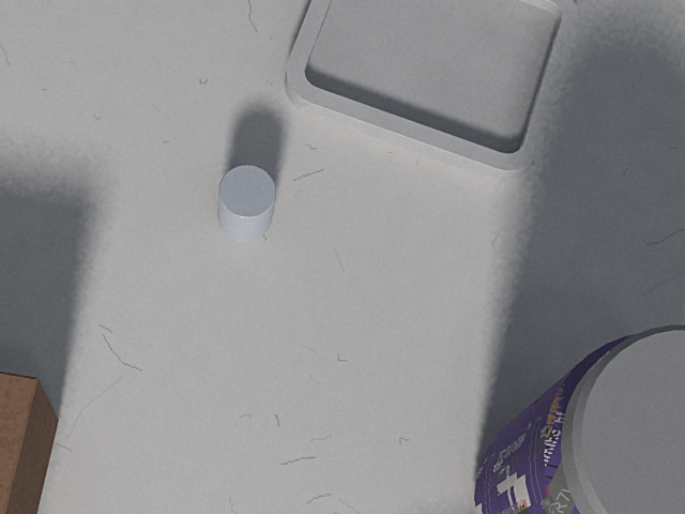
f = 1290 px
How far is the surface at (264, 361) from me, looking through this camera? Answer in a sentence.
The surface at (264, 361) has a depth from the camera of 45.3 cm.

Tell me if the surface at (121, 277) is farther away than the surface at (665, 487). Reply YES or NO.
YES

Depth of the cylinder seen at (245, 202) from the viewer? Answer in a sentence.
The camera is separated from the cylinder seen at (245, 202) by 44.4 cm.

distance camera the surface at (104, 437)
Answer in a sentence.
In camera coordinates, the surface at (104, 437) has a depth of 43.8 cm.

Give me the range from the camera to the surface at (211, 150). Answer in a sentence.
Relative to the camera, the surface at (211, 150) sits at a depth of 47.6 cm.

For this image, is the surface at (510, 105) less than 20 cm away from the camera? Reply YES or NO.
NO

Depth of the surface at (173, 138) from the viewer? Answer in a sentence.
The surface at (173, 138) appears at a camera distance of 47.6 cm.

